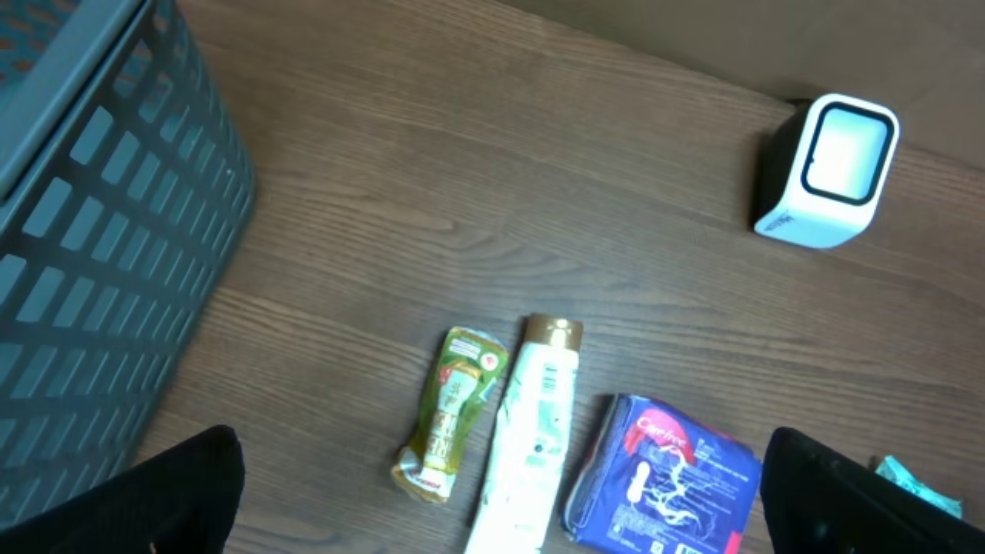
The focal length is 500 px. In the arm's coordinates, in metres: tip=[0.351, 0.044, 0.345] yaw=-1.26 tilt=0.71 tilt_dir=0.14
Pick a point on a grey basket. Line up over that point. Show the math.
Grey basket: at (128, 194)
Spot straight below the gripper: (438, 413)
Offset right in the image: about -0.169 m
Offset up in the image: about 0.113 m
Image right, in the arm's axes = (cos(yaw), sin(yaw)) = (cos(-1.26), sin(-1.26)) = (0.306, -0.952)
Image up, in the arm's axes = (-sin(yaw), cos(yaw)) = (0.952, 0.306)
Move = offset right * image right + offset up * image up = -0.169 * (0.306, -0.952) + 0.113 * (0.952, 0.306) = (0.056, 0.195) m
Target = tip + move = (0.351, 0.044) + (0.056, 0.195) = (0.407, 0.239) m
Length of the move = sqrt(0.056^2 + 0.195^2) = 0.203 m
Lined up before the move (within 0.02 m)? 0.203 >= 0.02, so no
